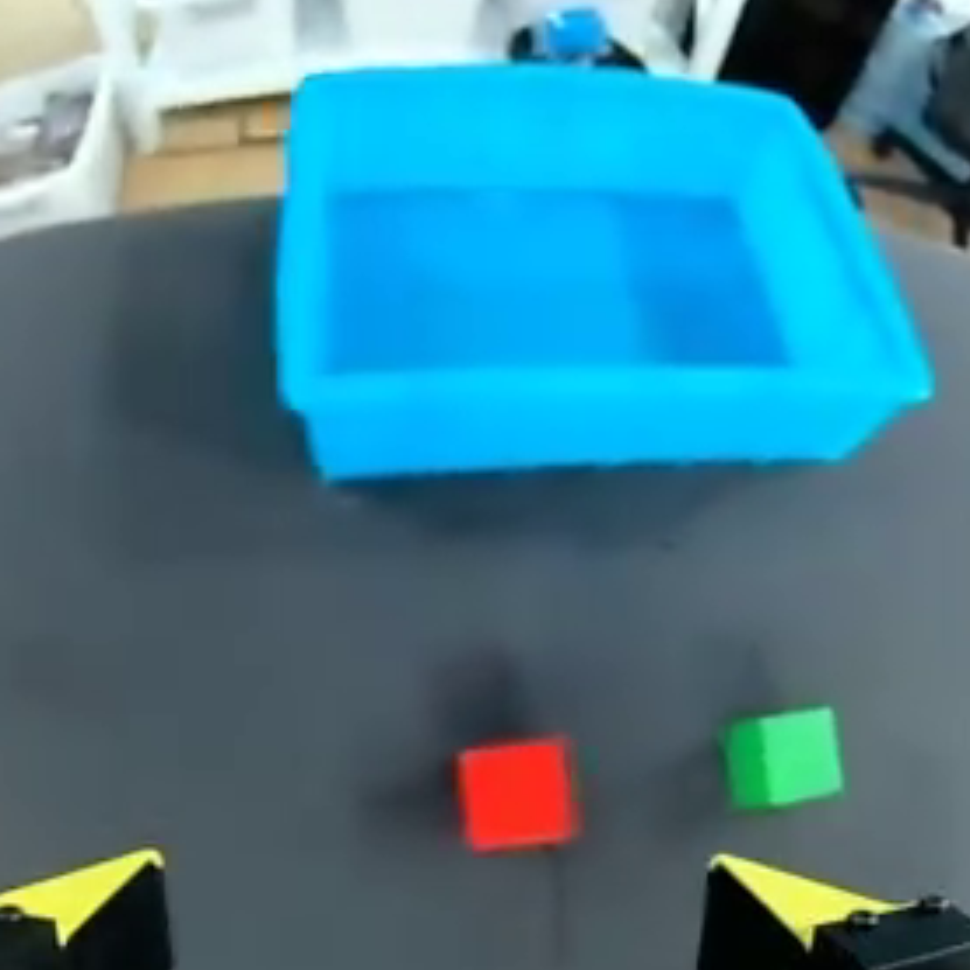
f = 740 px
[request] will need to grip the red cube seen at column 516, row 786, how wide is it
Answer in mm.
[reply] That'd be about 33 mm.
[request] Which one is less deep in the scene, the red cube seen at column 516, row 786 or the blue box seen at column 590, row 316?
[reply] The red cube sits closer.
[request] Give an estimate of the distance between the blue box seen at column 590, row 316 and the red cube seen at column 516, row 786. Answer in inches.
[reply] Around 7.9 in, point to point.
